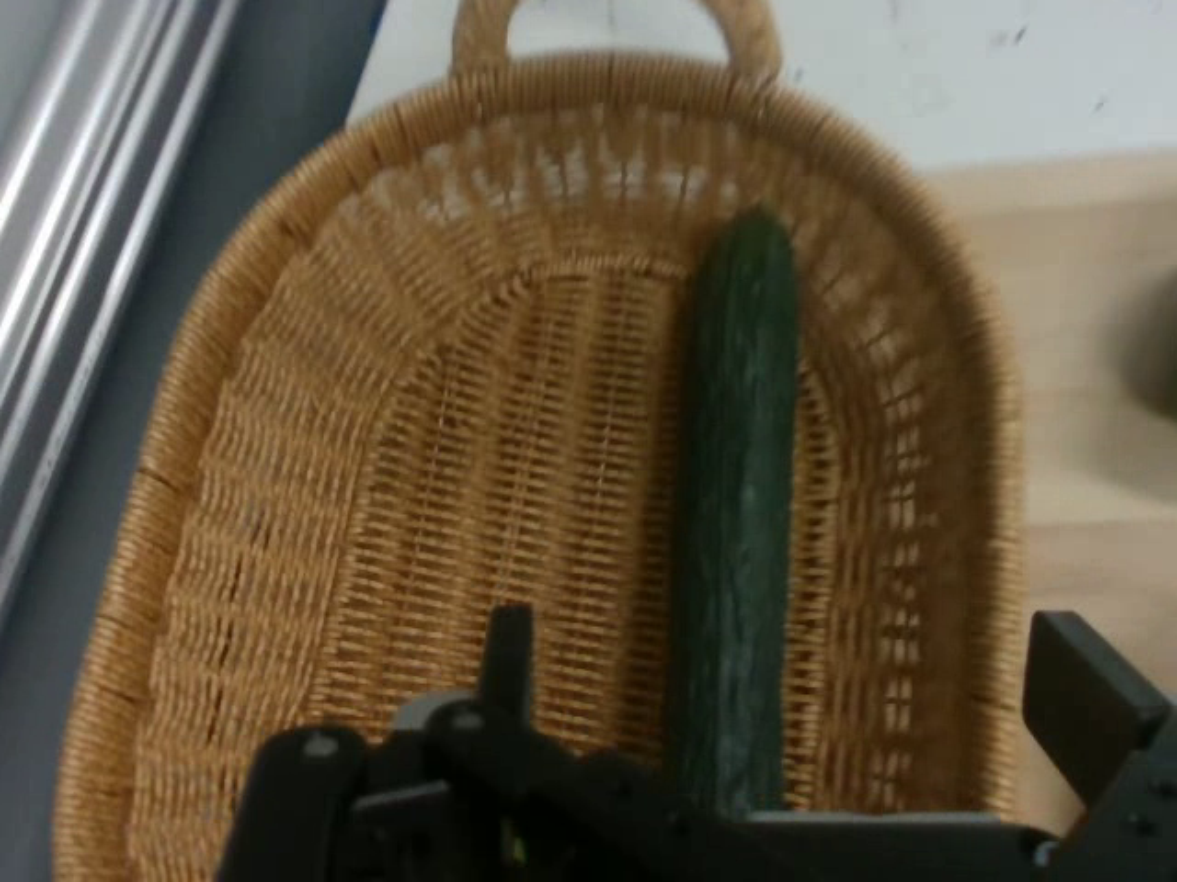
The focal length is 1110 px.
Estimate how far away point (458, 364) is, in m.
0.41
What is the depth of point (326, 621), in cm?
38.4
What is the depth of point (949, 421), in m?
0.34
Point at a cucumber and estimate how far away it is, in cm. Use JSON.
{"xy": [736, 533], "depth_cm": 33.5}
